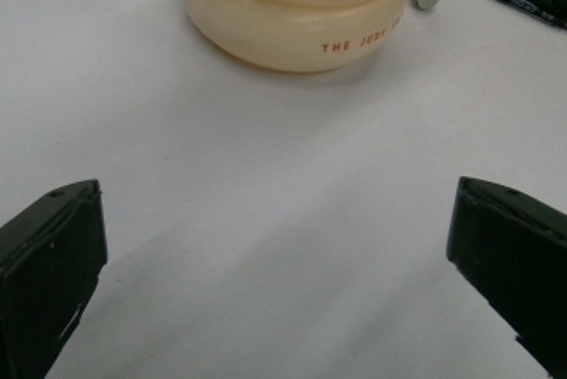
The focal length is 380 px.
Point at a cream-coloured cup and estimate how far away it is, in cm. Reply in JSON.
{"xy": [289, 37], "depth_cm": 14.3}
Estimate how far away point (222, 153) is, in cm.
14.4
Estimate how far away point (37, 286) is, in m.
0.063
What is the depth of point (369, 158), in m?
0.148
